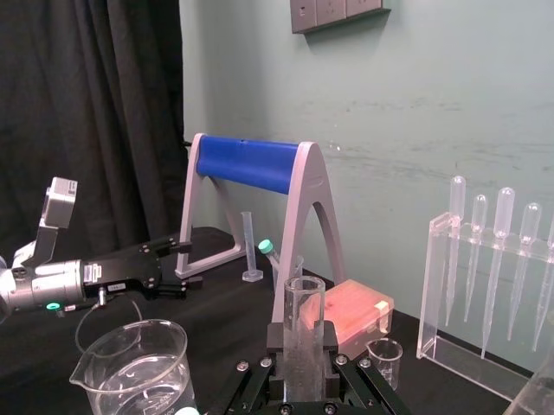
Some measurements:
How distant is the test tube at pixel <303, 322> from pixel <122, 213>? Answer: 41in
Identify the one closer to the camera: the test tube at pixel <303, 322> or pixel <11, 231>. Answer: the test tube at pixel <303, 322>
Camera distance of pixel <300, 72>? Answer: 36in
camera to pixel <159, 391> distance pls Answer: 11in
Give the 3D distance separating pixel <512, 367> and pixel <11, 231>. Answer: 53in
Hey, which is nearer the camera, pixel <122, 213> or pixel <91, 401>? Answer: pixel <91, 401>
